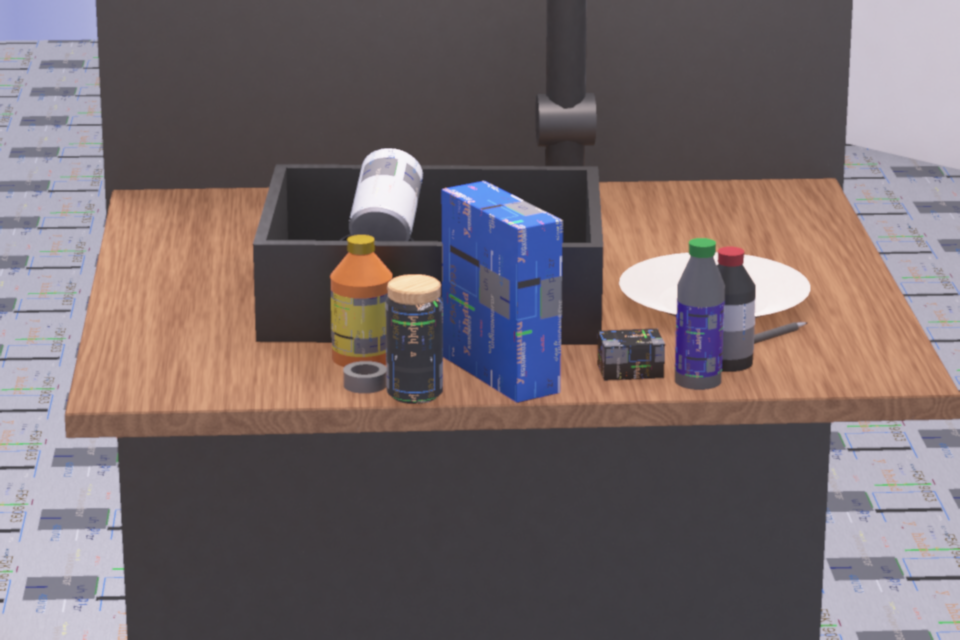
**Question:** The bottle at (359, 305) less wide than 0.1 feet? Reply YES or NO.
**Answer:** NO.

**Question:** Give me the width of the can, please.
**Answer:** About 0.2 feet.

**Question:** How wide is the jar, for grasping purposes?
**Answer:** About 0.2 feet.

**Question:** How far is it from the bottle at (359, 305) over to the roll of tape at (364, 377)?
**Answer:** About 0.3 feet.

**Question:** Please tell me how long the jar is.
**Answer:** About 0.5 feet.

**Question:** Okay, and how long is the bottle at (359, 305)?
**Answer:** About 0.5 feet.

